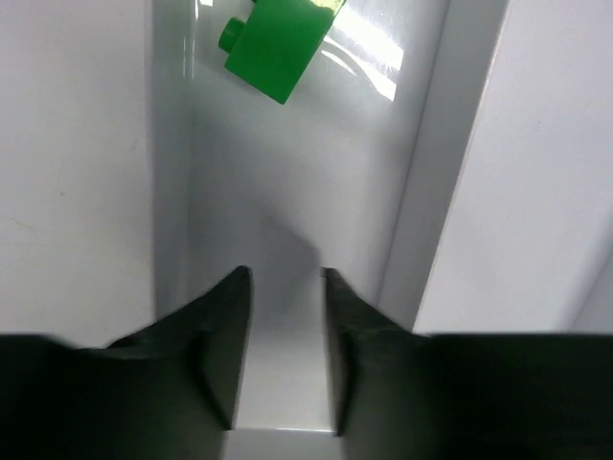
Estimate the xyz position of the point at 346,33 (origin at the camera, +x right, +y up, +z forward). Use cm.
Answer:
(1.6, 6.8, 12.6)

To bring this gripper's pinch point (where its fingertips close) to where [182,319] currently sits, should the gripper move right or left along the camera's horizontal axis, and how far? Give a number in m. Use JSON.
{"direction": "left", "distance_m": 0.023}

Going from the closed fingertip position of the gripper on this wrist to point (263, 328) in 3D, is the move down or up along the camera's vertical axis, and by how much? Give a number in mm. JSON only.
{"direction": "down", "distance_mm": 28}

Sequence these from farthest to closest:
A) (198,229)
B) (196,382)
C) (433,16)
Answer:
(198,229)
(433,16)
(196,382)

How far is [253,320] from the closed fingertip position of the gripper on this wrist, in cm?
3.8

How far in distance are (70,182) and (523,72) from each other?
6.86 inches

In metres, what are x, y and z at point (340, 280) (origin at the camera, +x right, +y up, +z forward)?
(0.014, -0.015, 0.125)

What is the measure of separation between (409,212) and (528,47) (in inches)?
2.78

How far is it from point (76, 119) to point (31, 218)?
47mm

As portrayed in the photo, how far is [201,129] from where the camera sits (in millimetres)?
138

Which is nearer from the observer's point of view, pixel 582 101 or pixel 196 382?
pixel 196 382

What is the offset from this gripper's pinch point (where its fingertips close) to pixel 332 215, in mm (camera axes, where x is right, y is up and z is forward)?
(19, 24, 5)

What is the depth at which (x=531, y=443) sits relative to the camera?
0.028 m

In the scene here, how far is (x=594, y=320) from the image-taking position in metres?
0.184

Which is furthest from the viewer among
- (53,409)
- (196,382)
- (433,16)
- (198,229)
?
(198,229)

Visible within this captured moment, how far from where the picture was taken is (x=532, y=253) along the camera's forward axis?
0.166 metres

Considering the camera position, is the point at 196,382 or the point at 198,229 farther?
the point at 198,229

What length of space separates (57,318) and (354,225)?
14.1 centimetres

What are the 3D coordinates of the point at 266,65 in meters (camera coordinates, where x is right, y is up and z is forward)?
(-0.009, 0.045, 0.100)

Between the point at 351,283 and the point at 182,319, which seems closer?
the point at 182,319

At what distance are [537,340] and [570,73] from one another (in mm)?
144

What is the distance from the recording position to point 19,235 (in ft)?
0.503

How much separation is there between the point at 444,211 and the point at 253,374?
120mm

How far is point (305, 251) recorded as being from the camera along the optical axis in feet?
0.528

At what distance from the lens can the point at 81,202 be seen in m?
0.148

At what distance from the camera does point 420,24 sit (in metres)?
0.126

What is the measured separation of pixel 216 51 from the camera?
0.417ft
